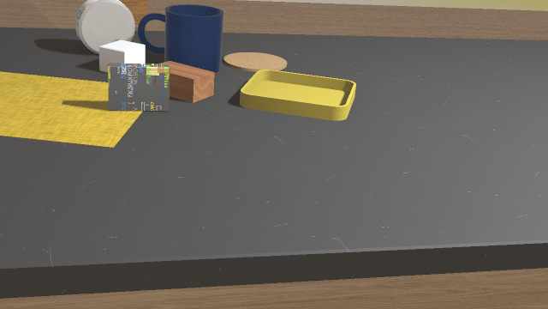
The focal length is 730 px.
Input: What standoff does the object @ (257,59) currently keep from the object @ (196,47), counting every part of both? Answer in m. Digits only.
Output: 0.015
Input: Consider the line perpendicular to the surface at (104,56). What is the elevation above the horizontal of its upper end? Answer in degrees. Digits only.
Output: 0
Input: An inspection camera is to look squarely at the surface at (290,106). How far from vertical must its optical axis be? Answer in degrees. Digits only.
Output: 90
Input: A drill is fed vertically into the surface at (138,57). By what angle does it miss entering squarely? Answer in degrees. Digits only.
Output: 90
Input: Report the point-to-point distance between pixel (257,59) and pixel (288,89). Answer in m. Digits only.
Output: 0.149
